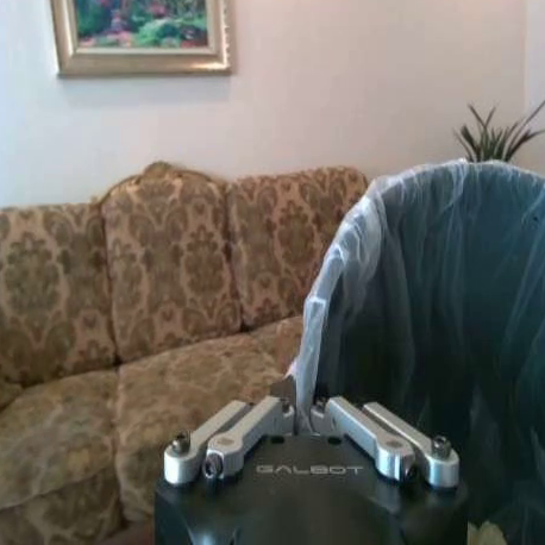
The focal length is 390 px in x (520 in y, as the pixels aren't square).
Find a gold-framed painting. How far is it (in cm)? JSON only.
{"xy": [120, 24], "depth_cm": 176.2}
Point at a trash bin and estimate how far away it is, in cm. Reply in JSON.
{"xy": [480, 301], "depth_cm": 27.2}
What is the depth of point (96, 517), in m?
0.994
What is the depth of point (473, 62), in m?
2.533
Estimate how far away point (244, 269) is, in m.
1.732
